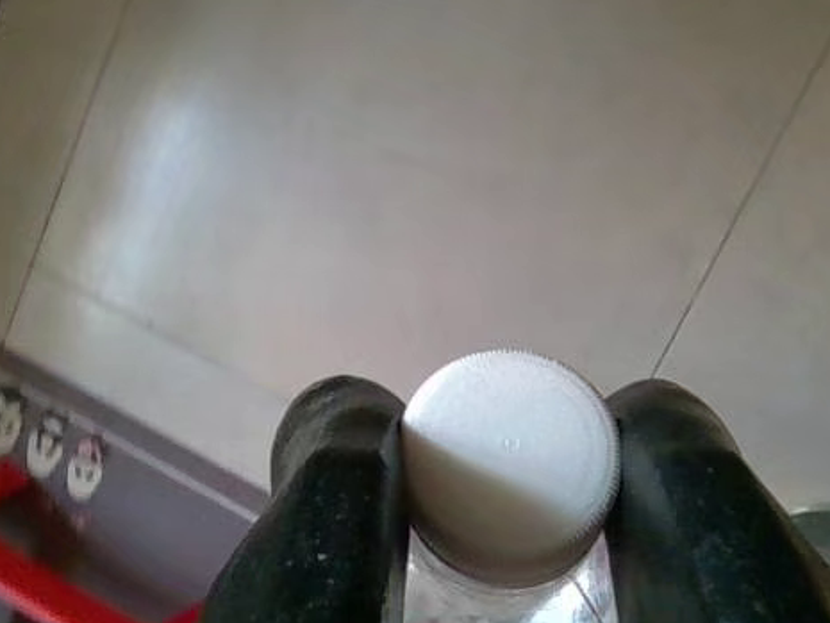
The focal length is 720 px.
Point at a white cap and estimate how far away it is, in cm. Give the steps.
Location: (509, 436)
Endpoints: (510, 352), (510, 586)
Apparent size = 586 - 352 = 234 px
Actual size ≈ 2.8 cm
Depth = focal length · actual size / apparent size = 720 · 2.8 / 234 = 8.6 cm
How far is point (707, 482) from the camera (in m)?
0.069
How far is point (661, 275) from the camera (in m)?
0.616
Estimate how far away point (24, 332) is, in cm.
78.3
